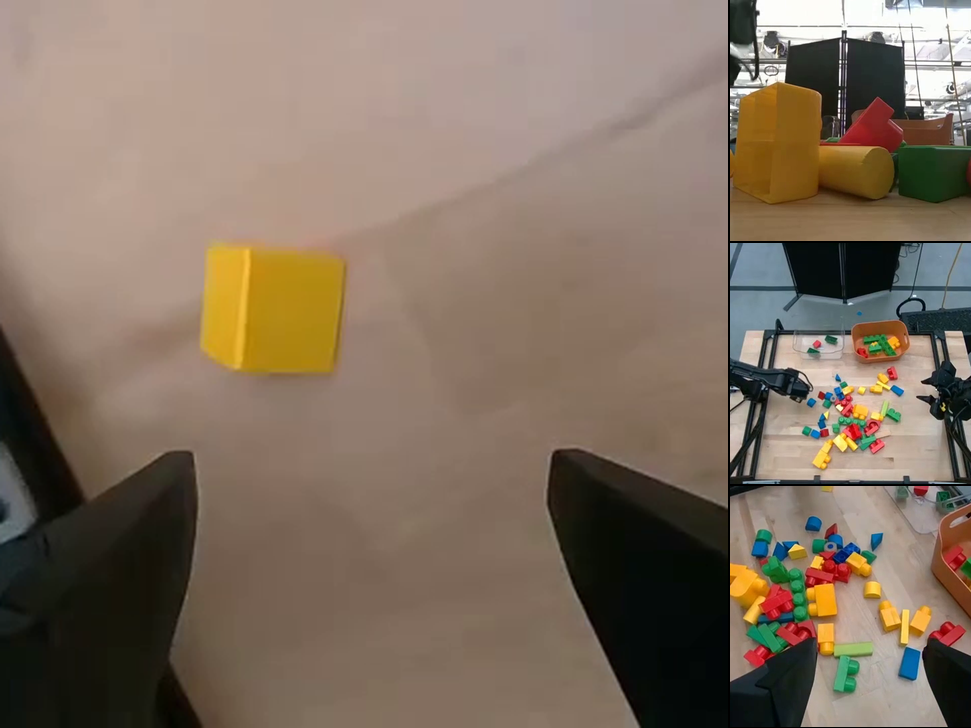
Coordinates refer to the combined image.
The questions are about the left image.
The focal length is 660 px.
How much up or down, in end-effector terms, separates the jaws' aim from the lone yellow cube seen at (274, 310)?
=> Up by 1.2cm.
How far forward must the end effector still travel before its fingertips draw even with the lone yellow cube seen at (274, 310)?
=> ~7.0cm.
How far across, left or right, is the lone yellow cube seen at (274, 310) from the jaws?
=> Left by 1.9cm.
